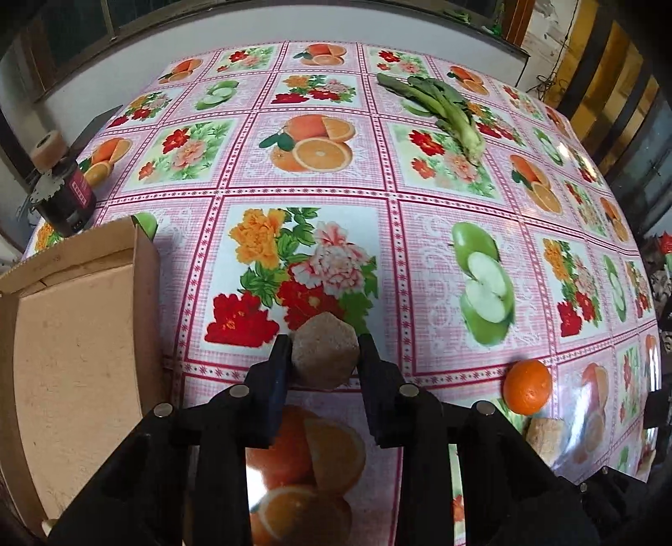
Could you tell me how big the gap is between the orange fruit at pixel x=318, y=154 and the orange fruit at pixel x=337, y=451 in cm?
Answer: 16.4cm
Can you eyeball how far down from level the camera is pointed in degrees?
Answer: 64 degrees
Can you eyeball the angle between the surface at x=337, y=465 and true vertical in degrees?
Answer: 89 degrees
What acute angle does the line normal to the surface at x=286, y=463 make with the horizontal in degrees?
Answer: 89 degrees
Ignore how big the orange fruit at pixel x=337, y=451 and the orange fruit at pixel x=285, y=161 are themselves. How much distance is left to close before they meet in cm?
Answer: 16.4cm
